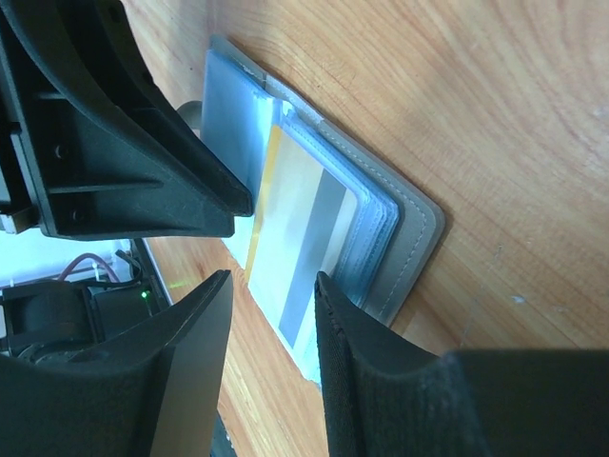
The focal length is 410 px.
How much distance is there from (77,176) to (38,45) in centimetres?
5.5

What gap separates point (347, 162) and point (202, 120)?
118 mm

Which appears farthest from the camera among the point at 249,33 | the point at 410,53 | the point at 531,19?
the point at 249,33

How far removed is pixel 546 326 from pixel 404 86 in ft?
0.235

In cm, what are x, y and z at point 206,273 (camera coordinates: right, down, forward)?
(-7.5, 3.4, 30.7)

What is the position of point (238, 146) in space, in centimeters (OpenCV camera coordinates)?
(-3.1, -3.9, 19.2)

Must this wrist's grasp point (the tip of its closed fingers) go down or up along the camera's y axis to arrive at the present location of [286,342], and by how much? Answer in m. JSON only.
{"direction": "down", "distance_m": 0.033}

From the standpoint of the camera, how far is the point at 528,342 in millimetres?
101

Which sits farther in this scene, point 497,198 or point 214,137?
point 214,137

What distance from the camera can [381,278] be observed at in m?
0.132

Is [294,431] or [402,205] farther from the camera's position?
[294,431]

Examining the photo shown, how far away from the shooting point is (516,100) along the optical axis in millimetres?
92

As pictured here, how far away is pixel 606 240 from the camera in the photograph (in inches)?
3.26

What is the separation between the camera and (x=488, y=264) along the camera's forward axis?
4.17 inches

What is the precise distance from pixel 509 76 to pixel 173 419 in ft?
0.327

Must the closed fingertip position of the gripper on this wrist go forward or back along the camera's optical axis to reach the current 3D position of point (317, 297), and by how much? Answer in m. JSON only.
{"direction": "back", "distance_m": 0.023}

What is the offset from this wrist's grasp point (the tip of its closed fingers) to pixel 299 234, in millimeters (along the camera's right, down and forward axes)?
(10, -16, 12)

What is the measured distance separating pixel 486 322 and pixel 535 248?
25 millimetres

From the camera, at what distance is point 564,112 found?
85 mm

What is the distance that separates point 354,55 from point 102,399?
4.74 inches

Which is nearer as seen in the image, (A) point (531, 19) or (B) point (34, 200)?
(A) point (531, 19)

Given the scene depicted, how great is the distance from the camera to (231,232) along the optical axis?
0.581ft

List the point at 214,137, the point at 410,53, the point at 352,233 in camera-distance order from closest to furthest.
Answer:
the point at 410,53
the point at 352,233
the point at 214,137

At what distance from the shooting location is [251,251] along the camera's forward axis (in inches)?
7.85

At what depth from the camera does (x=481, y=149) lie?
101 mm

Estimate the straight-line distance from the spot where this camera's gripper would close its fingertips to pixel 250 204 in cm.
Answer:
5.3

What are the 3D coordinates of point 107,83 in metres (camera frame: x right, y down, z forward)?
(-0.093, -0.068, 0.186)
